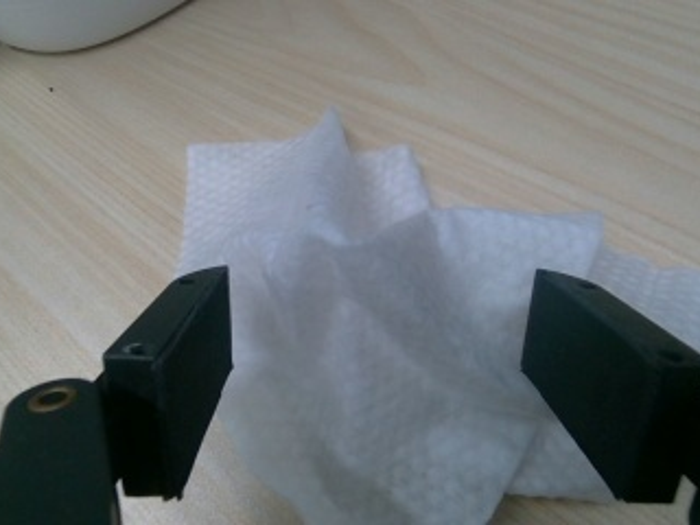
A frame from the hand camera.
The camera is separated from the crumpled white tissue at (394, 329) by 11.2 centimetres.
The camera is separated from point (589, 119) by 14.6 centimetres.
The camera is separated from point (68, 473) by 4.7 centimetres.
